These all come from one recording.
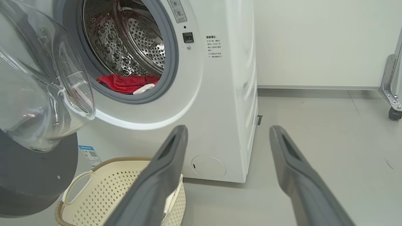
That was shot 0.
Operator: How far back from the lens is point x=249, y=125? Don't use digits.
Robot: Six hundred eighty millimetres
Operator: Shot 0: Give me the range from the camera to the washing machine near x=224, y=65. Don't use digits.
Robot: Four hundred fifty-eight millimetres
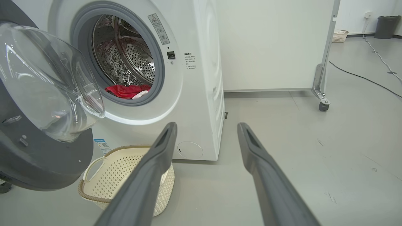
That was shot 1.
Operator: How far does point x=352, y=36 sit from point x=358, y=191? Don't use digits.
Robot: Two thousand eight hundred sixty-five millimetres
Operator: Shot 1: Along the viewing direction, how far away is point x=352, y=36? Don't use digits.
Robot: Two thousand one hundred sixty-six millimetres
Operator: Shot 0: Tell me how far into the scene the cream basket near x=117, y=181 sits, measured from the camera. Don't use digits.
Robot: Six hundred seventy millimetres
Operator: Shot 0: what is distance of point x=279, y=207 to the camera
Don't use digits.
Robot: Five hundred fifty millimetres
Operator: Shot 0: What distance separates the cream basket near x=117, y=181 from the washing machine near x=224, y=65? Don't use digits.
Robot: Four hundred ninety-four millimetres
